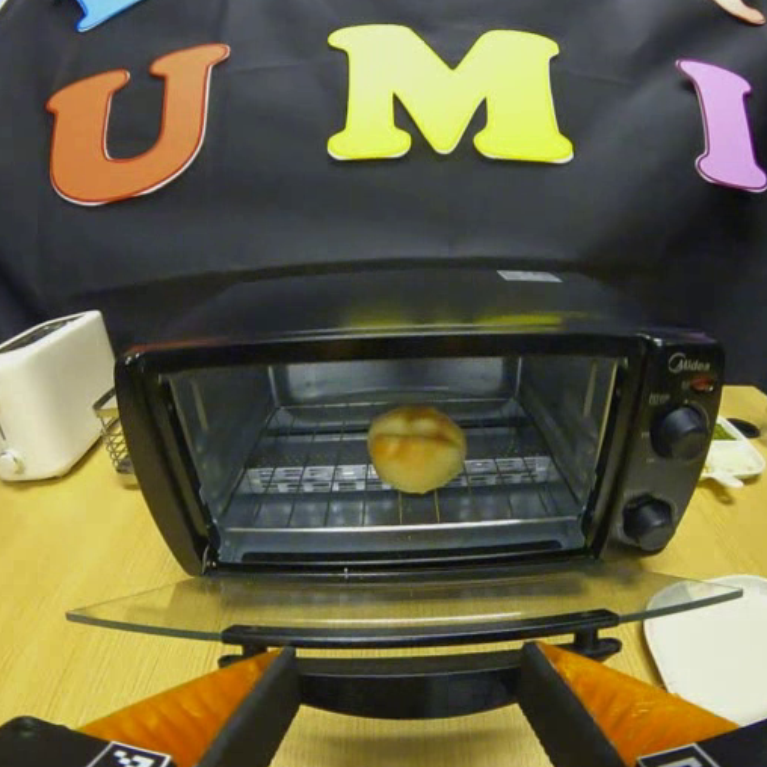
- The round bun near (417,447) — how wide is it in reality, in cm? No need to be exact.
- 6 centimetres
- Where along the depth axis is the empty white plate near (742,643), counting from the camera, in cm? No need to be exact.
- 24 centimetres
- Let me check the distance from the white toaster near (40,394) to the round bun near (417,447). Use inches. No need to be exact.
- 15 inches
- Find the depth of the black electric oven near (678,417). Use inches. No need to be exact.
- 9 inches
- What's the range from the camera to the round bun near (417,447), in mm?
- 295 millimetres
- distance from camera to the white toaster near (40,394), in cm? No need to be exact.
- 37 centimetres
